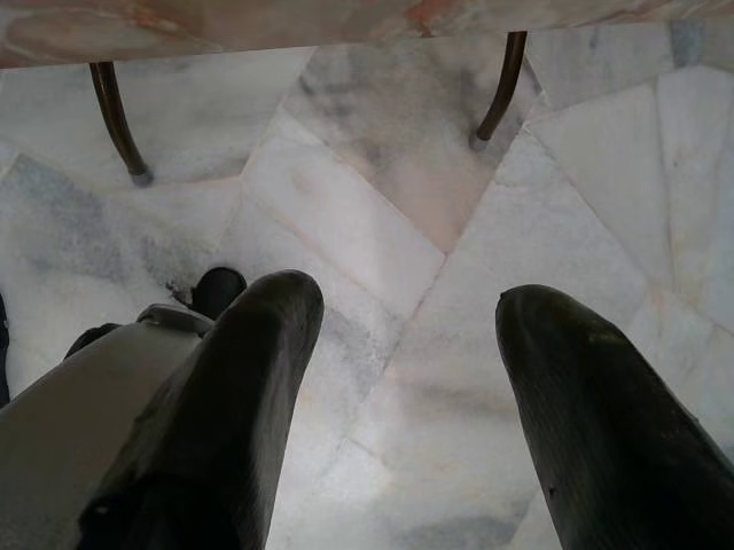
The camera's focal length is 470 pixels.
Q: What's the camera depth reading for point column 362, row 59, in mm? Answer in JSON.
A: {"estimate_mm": 623}
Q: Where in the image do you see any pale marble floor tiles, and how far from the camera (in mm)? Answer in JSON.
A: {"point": [379, 229], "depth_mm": 642}
